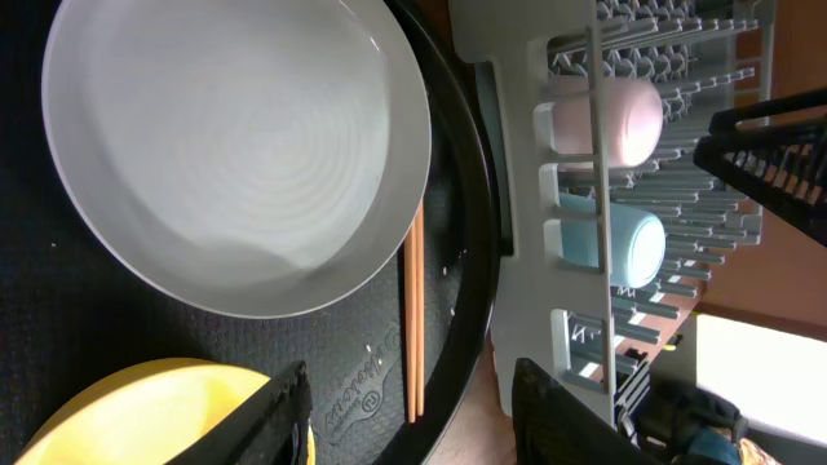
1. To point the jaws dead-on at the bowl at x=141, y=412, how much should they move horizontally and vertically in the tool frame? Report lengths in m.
left by 0.125 m, down by 0.086 m
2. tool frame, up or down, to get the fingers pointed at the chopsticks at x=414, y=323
down
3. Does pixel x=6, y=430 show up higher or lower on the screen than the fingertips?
lower
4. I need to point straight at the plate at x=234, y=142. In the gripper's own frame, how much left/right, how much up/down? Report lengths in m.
left by 0.090 m, up by 0.021 m
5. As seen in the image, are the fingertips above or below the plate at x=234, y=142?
below
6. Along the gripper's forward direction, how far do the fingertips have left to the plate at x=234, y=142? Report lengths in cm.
13.7 cm
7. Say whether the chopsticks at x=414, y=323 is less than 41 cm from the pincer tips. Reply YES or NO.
YES
